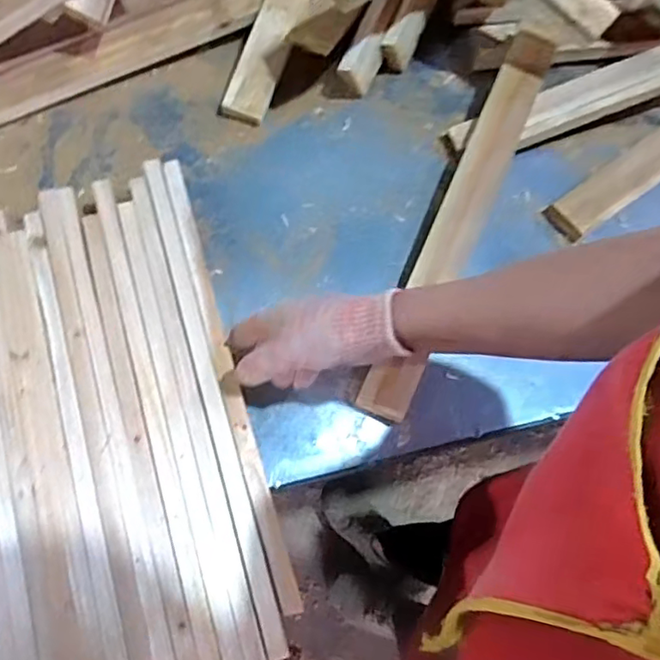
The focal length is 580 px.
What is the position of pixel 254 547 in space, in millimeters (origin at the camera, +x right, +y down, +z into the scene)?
(-69, 198, 499)

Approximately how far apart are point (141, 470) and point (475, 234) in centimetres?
46.8

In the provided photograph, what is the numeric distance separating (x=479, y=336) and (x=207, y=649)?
33.8cm

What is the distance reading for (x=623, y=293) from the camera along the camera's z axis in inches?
16.68

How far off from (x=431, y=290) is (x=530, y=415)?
237 millimetres

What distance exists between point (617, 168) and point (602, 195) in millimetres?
37

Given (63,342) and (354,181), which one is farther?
(354,181)

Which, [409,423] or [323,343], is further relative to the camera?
[409,423]

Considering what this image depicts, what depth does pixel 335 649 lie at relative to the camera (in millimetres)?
1191

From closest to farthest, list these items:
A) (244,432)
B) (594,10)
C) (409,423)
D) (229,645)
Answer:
(229,645) → (244,432) → (409,423) → (594,10)

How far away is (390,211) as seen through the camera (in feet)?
2.39

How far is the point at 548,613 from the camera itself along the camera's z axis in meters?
0.24

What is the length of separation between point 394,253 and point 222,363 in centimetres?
25.6

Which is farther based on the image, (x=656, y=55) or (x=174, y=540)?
(x=656, y=55)

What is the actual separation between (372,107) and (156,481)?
0.54 m

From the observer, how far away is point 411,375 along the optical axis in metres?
0.61

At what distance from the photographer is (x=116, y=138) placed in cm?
69.4

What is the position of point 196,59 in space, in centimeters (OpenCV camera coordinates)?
(-17.6, -33.8, 76.2)

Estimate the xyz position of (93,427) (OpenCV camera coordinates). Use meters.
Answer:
(-0.224, 0.094, 0.512)

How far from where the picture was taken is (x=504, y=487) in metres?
0.75

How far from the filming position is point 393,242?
2.336 feet

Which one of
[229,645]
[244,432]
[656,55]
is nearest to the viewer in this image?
[229,645]

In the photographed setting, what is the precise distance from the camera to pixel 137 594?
0.46 m
